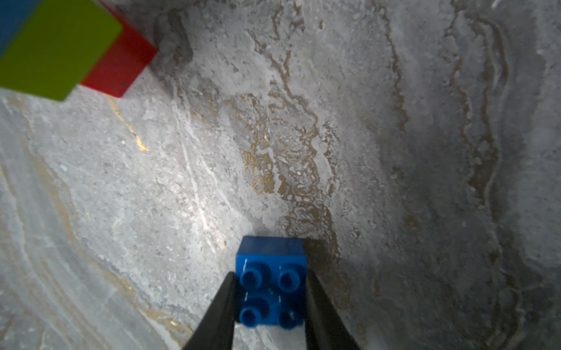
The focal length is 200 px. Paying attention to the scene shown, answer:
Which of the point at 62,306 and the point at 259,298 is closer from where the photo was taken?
the point at 259,298

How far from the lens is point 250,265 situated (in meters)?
0.086

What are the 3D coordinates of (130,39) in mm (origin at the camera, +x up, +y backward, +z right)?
(53, -84, -60)

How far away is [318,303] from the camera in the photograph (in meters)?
0.073

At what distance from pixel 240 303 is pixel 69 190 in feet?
0.353

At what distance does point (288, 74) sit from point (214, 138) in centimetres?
4.9

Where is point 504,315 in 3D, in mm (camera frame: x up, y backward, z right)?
(-75, -110, 130)

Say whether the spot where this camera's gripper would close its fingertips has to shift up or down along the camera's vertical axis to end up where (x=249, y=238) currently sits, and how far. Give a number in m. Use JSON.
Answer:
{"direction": "up", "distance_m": 0.018}

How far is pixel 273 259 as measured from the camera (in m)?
0.089

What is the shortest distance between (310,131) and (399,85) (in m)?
0.050

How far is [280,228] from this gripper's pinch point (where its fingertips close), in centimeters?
2.5

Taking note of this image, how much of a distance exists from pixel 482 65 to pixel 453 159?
46mm

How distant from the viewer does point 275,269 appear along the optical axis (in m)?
0.089

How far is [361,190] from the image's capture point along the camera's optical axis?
105mm

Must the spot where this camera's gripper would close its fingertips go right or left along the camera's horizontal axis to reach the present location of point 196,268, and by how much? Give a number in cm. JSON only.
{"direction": "left", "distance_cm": 4.3}

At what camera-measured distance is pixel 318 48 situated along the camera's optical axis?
0.326ft

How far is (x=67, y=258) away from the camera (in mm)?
110

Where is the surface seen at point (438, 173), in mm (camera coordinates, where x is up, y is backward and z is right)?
(-1, -104, 89)

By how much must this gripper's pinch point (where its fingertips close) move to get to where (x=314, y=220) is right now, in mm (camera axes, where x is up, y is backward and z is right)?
(26, -11, 22)

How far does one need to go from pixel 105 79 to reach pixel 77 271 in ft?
0.330

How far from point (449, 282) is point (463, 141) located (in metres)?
0.072

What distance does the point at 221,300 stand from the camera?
74 mm

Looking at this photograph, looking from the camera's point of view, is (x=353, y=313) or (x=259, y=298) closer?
(x=259, y=298)

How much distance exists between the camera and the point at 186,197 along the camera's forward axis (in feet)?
0.348

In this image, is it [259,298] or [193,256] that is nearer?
[259,298]
